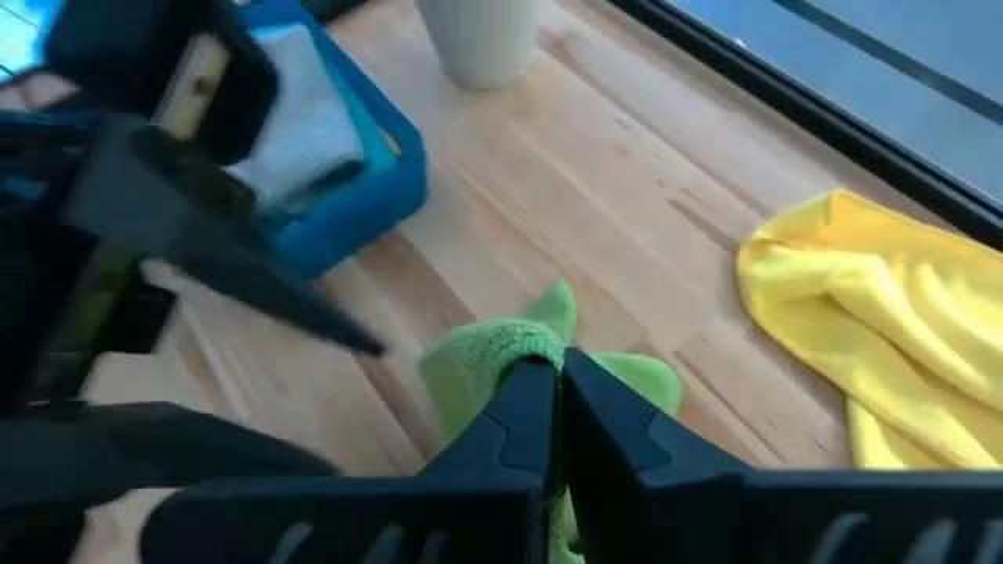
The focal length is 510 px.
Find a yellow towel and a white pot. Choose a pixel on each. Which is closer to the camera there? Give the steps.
Yellow towel: pixel (872, 290), depth ≈ 32.4 cm
White pot: pixel (481, 30), depth ≈ 41.7 cm
Depths: 32.4 < 41.7
Answer: yellow towel
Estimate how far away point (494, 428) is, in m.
0.070
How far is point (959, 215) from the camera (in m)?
0.366
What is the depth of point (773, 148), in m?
0.422
